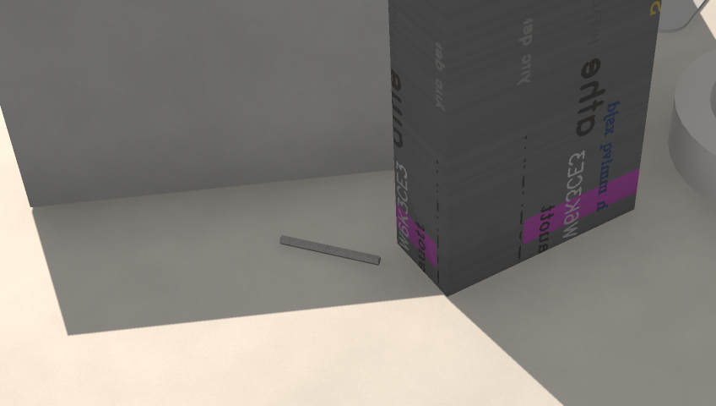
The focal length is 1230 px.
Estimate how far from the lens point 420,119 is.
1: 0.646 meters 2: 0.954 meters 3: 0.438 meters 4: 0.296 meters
3: 0.438 meters
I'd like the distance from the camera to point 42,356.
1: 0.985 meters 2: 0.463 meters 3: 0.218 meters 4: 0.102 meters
2: 0.463 meters
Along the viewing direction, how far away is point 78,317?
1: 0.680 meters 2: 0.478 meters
2: 0.478 meters
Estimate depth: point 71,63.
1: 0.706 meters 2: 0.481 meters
2: 0.481 meters
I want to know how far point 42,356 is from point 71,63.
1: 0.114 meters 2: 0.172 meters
1: 0.114 meters
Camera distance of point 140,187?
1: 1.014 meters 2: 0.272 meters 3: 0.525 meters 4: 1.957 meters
3: 0.525 meters
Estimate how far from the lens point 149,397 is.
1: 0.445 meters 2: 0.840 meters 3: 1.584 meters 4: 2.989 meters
1: 0.445 meters
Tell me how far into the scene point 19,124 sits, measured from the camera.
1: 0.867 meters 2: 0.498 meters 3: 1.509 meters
2: 0.498 meters
